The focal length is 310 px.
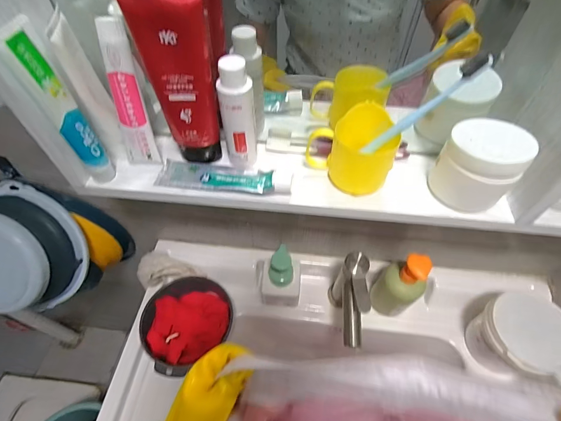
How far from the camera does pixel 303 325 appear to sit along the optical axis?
681 millimetres

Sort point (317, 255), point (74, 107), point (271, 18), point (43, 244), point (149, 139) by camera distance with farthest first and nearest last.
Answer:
1. point (271, 18)
2. point (317, 255)
3. point (43, 244)
4. point (149, 139)
5. point (74, 107)

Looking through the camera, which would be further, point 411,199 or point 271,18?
point 271,18

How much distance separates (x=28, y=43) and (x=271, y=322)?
1.969 feet

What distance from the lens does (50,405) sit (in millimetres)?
1250

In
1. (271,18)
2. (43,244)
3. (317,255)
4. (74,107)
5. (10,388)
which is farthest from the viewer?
(10,388)

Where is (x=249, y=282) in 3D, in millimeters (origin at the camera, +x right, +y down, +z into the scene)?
(-65, 155, 671)

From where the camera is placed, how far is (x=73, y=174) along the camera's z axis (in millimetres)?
378

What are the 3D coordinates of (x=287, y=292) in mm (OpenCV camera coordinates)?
(13, 159, 604)

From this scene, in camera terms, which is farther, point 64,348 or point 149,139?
point 64,348

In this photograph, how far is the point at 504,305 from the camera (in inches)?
20.43

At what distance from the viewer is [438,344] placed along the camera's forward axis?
0.644 m

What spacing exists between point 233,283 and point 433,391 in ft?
1.461

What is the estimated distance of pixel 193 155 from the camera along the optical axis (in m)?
0.409

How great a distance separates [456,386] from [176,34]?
423 millimetres

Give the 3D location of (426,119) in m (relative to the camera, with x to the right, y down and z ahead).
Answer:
(0.193, -0.120, 0.413)

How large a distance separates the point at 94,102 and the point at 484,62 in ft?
1.288

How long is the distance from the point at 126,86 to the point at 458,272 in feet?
2.217

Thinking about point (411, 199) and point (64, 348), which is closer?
point (411, 199)

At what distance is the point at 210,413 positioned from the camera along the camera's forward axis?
29.9 centimetres

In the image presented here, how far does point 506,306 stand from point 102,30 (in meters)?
0.678

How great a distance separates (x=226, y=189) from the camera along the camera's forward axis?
0.367 meters

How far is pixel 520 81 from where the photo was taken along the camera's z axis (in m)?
0.365
